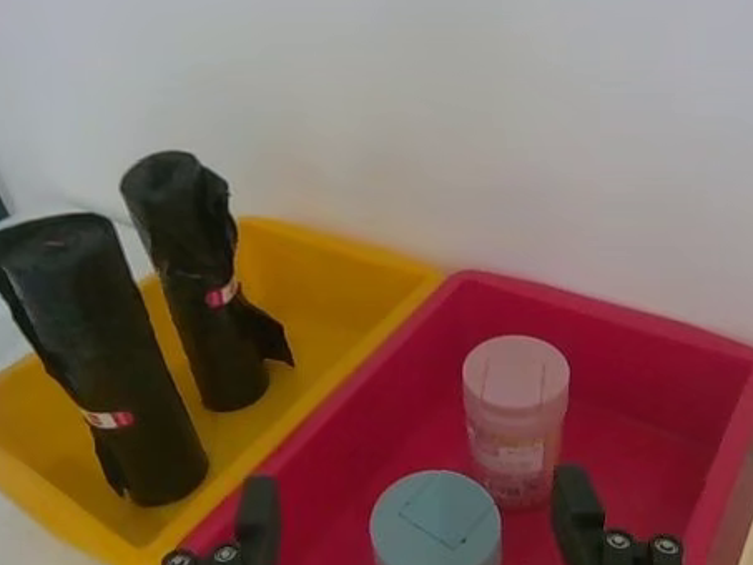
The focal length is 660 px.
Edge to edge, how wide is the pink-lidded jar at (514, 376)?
0.044 metres
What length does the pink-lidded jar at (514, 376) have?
0.088 metres
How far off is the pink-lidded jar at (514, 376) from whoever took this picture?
0.302 metres
